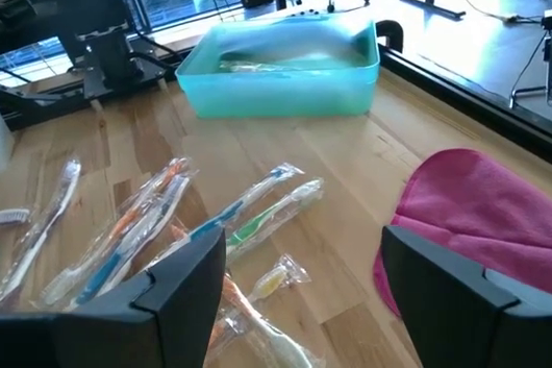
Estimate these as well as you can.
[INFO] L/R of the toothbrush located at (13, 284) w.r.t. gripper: left
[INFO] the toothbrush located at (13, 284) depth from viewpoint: 29.5 cm
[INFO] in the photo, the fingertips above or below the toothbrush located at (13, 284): above
